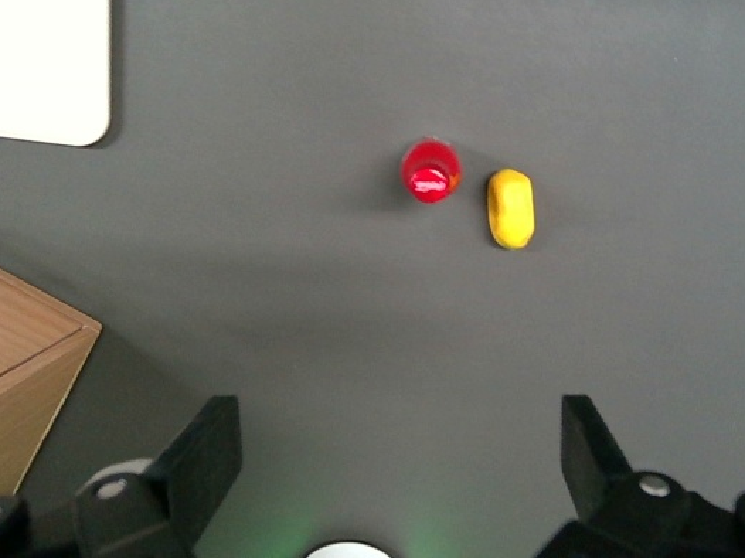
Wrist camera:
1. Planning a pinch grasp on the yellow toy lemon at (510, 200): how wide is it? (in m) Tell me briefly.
Maybe 0.045 meters.
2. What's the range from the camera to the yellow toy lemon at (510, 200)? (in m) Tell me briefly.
About 0.534 meters from the camera.
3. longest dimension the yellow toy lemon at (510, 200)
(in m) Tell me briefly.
Roughly 0.079 meters at its longest.
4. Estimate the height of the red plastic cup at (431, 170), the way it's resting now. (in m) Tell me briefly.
It stands 0.185 meters high.
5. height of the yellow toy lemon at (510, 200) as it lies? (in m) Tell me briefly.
It's 0.048 meters tall.
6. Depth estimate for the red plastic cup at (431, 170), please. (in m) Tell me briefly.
Maybe 0.393 meters.
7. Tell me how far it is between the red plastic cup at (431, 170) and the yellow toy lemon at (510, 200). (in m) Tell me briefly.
roughly 0.161 meters
